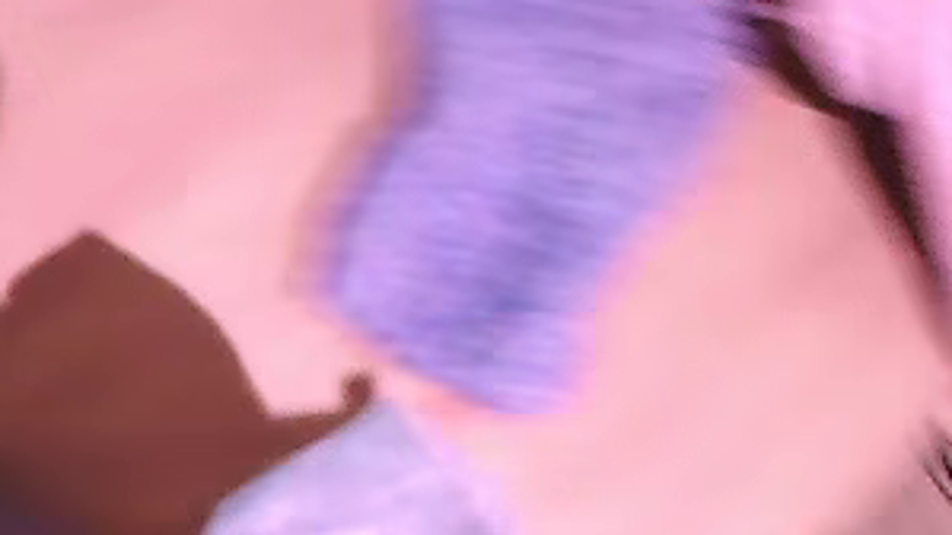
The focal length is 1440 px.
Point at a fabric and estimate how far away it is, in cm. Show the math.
Pixel: (577, 42)
Endpoints: (413, 49), (738, 66)
Size in the image = sqrt((738 - 413)^2 + (66 - 49)^2) = 325 px
True size ≈ 8.9 cm
Depth = focal length * true size / size in the image = 1440 * 8.9 / 325 = 39.4 cm
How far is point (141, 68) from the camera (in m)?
0.348
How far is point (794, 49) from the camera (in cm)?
40.2
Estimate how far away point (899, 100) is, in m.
0.380
